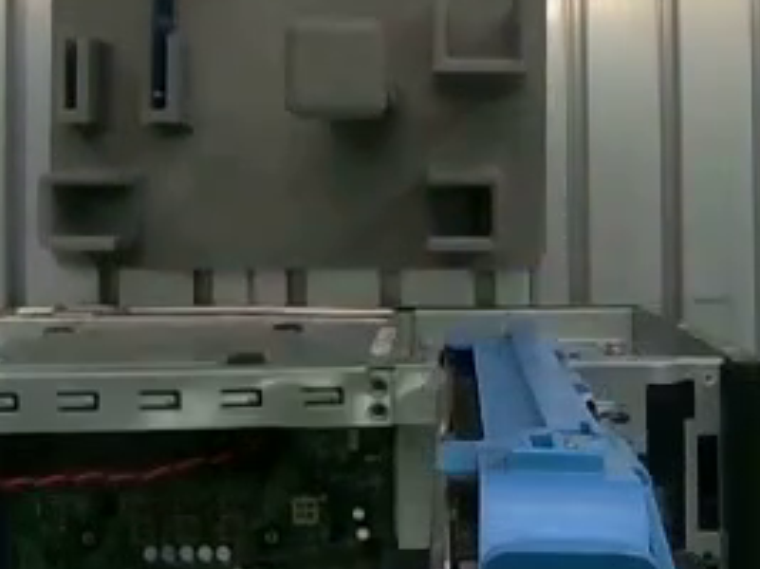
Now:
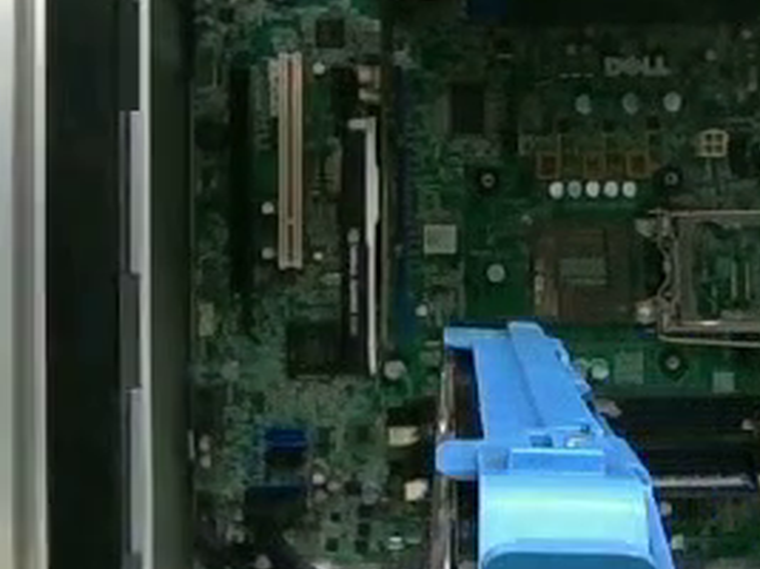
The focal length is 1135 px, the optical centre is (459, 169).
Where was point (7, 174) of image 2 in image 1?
out of view
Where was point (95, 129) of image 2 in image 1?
out of view
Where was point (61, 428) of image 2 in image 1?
out of view
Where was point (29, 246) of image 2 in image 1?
out of view
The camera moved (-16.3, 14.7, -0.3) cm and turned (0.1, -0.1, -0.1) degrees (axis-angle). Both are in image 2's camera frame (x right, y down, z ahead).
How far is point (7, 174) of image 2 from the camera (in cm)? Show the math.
Same point in image 1: out of view, so can't triangulate
Depth by eye ≈ 47.8 cm
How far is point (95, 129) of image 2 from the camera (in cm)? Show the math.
Same point in image 1: out of view, so can't triangulate
Depth by eye ≈ 30.4 cm
